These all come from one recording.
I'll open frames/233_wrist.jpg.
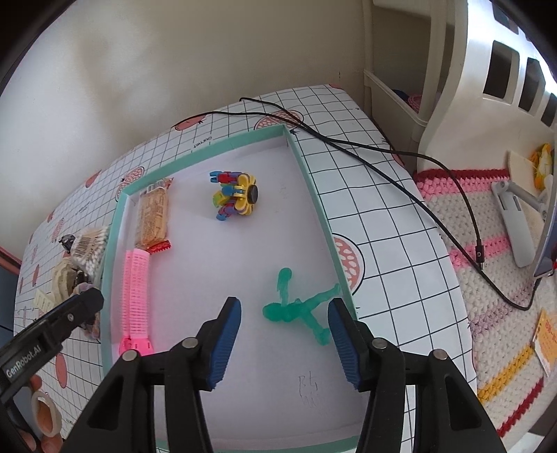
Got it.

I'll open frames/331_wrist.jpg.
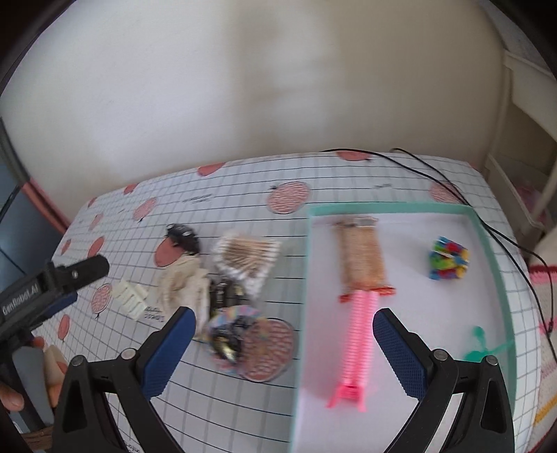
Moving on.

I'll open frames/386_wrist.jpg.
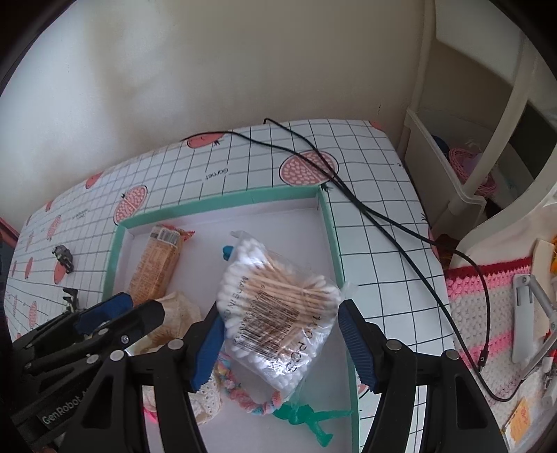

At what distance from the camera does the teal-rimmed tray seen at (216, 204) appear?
Looks like 19.6 centimetres.
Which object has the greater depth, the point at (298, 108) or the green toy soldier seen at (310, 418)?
The point at (298, 108) is more distant.
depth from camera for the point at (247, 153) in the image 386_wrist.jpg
Around 26.0 centimetres.
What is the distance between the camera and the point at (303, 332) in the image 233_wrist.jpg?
I'd say 14.6 centimetres.
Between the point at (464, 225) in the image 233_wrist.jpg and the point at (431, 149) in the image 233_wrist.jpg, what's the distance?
About 8.5 centimetres apart.
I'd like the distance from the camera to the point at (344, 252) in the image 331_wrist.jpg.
I'd estimate 21.8 centimetres.
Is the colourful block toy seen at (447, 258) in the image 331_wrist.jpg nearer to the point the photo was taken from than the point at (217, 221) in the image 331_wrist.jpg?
yep
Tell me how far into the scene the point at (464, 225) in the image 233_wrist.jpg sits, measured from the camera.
16.2 centimetres.
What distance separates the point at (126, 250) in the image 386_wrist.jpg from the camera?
The camera is 20.3 centimetres from the point at (126, 250) in the image 386_wrist.jpg.
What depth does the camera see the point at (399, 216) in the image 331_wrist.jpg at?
It's 23.6 centimetres away.
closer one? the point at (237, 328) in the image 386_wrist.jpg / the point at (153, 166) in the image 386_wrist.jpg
The nearer one is the point at (237, 328) in the image 386_wrist.jpg.
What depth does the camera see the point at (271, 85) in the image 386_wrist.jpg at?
Estimated at 28.2 centimetres.
